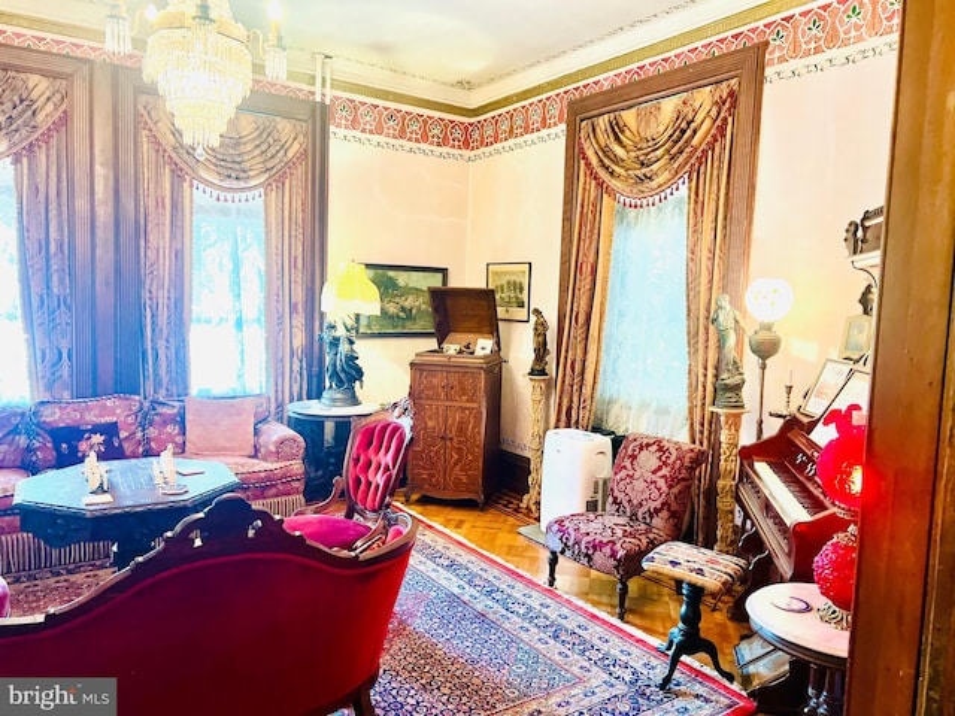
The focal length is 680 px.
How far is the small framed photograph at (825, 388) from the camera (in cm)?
341.6
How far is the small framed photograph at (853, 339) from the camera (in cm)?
334.8
